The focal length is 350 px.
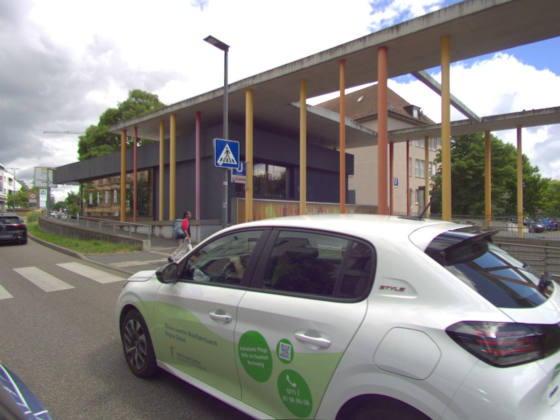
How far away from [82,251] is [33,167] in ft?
82.1

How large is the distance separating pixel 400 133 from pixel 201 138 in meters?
11.6

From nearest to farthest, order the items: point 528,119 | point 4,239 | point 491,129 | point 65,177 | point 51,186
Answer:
1. point 4,239
2. point 528,119
3. point 491,129
4. point 65,177
5. point 51,186

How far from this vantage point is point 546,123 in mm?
17590

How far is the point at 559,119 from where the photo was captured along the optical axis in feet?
55.3

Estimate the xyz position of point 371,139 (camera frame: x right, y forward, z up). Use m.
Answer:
(5.89, 22.16, 4.41)

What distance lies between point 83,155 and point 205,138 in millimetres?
38740

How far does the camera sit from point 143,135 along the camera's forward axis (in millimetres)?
22632

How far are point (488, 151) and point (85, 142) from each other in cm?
4665

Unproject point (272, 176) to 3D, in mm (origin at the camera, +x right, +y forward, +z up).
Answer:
(-393, 19531, 1813)

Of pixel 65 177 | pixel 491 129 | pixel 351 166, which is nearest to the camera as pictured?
pixel 491 129

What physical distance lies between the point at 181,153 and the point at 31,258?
8668 mm

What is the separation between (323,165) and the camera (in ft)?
72.0

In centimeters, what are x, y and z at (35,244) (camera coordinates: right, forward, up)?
(-1204, 1753, -166)

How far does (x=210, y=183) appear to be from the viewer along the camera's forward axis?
17.4 meters

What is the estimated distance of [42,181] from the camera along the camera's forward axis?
1278 inches

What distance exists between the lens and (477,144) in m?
28.9

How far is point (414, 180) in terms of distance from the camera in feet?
134

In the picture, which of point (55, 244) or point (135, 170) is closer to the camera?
point (55, 244)

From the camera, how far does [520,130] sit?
17981mm

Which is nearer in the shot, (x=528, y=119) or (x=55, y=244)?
(x=55, y=244)

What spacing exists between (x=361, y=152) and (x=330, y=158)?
19.1 m

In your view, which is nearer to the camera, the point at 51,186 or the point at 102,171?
the point at 102,171
